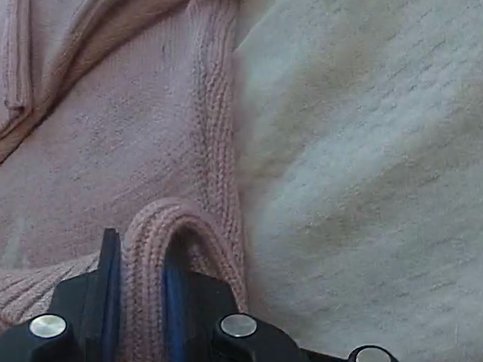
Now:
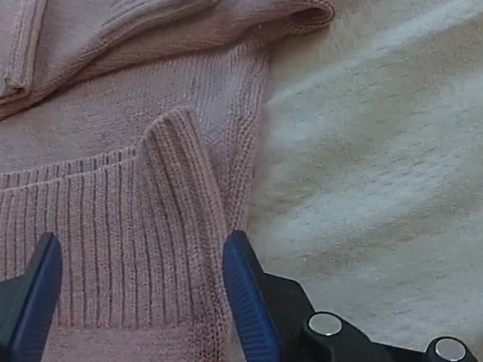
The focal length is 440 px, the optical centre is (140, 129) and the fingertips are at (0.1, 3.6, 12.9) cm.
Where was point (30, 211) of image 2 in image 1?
[48, 230]
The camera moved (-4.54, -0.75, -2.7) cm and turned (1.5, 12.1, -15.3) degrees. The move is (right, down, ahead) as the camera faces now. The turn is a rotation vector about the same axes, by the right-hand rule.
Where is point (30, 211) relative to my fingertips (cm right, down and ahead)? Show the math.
Same point in image 1: (48, 230)
Lens distortion: small
With the camera's turn undone = (48, 230) rotated by (-1.5, -12.1, 15.3) degrees = (-83, 207)
Disparity in x = -83 − 30 = -113 px
Pixels from centre = -83 − 140 = -223 px
Depth = (focal length × move right − pixels from centre × move ahead) ÷ disparity = (440 × (-4.54) − (-223) × (-2.7)) ÷ (-113) = (-1997.6 − 602.1) ÷ (-113) = -2599.7 ÷ (-113) = 23.0 cm
Right of the camera ≈ -6.0 cm
Down from the camera ≈ 4.4 cm
From the fingertips = (right, down, depth) − fingertips = (-6.0, 4.4, 23.0) − (0.1, 3.6, 12.9) = (-6.1, 0.8, 10.1) cm
Would the fingertips close on that exact spot? no
